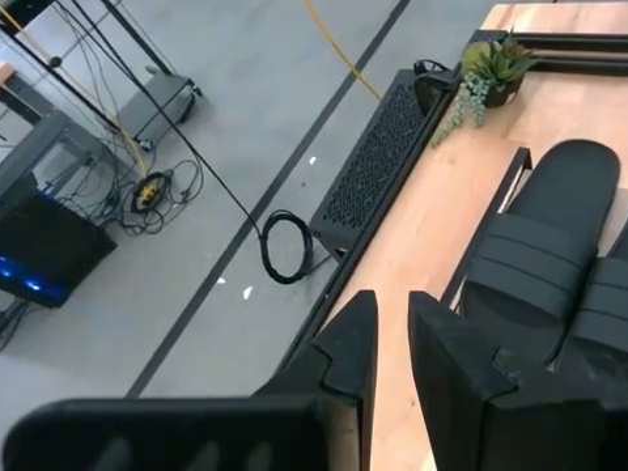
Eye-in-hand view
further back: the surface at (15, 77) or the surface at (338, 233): The surface at (15, 77)
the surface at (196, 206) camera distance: 2.30 metres
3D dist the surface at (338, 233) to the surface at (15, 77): 2.02 metres
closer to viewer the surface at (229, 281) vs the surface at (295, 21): The surface at (229, 281)
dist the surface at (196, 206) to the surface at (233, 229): 0.34 metres
